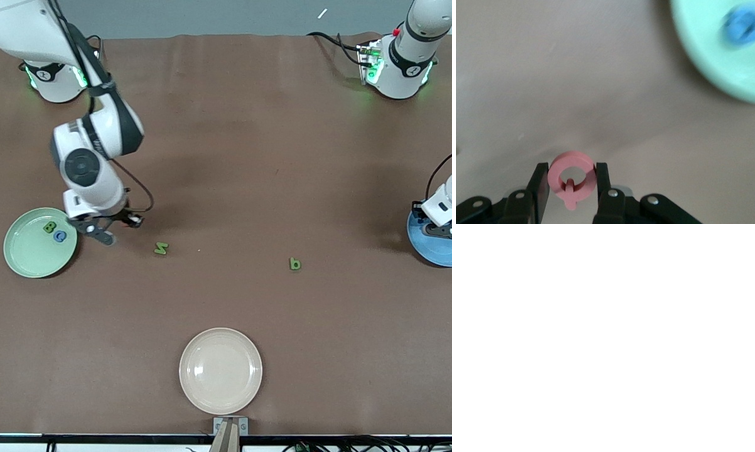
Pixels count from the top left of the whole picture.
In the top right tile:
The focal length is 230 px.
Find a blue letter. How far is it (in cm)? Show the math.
Position in the image: (744, 26)
Opposite edges: (738, 5), (750, 43)
Span in the image = √((750 − 738)² + (43 − 5)²) = 40 px
Actual span ≈ 3.4 cm
Distance = focal length × actual span ÷ span in the image = 230 × 3.4 ÷ 40 = 19.6 cm
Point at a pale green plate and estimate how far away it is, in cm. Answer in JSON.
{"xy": [703, 26], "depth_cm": 19.0}
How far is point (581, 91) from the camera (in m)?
0.20
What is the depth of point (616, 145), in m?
0.21
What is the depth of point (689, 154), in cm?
21.5
